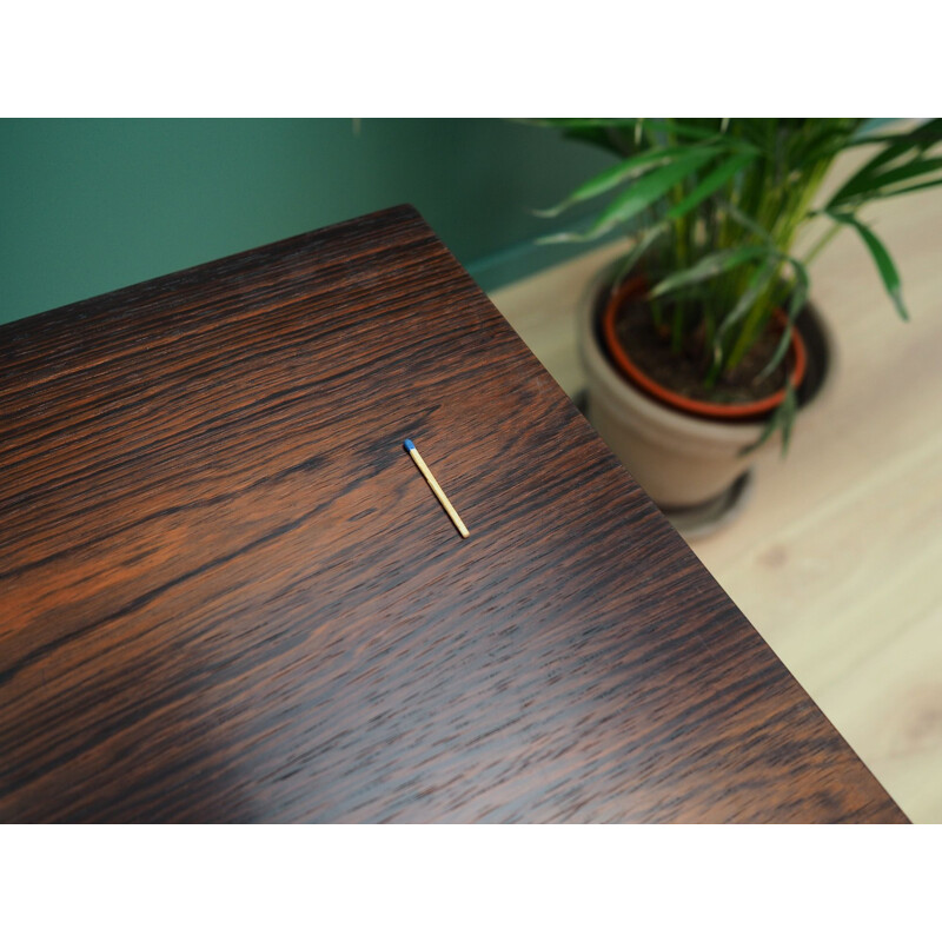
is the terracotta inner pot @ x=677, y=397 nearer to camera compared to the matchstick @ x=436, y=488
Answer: no
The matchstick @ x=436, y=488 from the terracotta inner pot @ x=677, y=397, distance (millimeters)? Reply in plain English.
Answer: The Euclidean distance from the matchstick @ x=436, y=488 to the terracotta inner pot @ x=677, y=397 measures 357 millimeters.
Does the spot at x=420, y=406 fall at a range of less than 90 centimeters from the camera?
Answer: yes
